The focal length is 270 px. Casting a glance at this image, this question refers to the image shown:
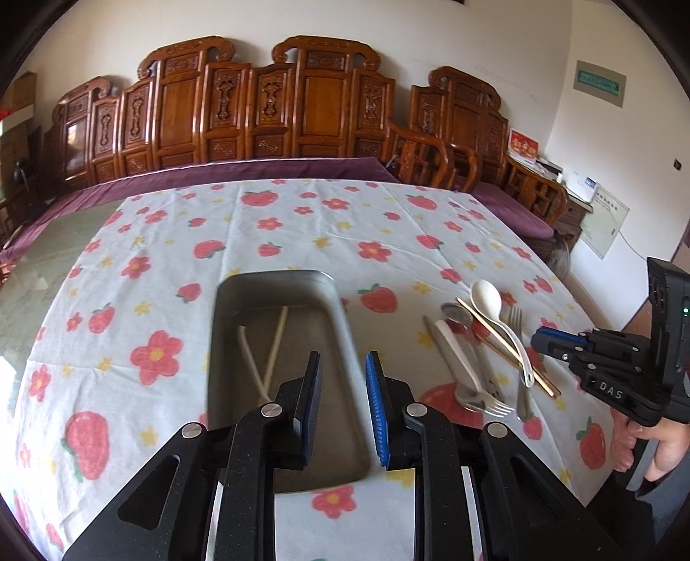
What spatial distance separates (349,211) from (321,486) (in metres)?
0.463

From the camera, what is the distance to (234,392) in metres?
0.221

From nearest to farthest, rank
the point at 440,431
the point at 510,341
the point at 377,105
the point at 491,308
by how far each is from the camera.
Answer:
the point at 440,431 < the point at 510,341 < the point at 491,308 < the point at 377,105

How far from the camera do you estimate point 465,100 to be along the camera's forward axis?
3.559ft

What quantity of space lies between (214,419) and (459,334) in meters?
0.289

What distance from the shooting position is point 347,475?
18.5 centimetres

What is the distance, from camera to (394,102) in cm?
109.3

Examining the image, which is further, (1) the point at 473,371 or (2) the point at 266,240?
(2) the point at 266,240

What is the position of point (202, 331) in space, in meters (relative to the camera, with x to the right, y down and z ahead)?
(-0.159, 0.042, 0.265)

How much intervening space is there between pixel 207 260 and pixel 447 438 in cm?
38.0

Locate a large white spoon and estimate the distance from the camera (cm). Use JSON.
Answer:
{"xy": [492, 302], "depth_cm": 35.2}

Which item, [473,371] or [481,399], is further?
[473,371]

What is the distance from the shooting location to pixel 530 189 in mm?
1134

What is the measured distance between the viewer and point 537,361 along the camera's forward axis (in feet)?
0.962

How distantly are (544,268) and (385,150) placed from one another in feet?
3.187

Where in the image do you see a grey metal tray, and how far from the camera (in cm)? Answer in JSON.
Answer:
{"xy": [224, 345], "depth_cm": 24.1}

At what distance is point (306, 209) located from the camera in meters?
0.495

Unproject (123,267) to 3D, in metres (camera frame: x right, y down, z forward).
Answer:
(-0.355, -0.042, 0.314)

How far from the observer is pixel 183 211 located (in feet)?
1.470
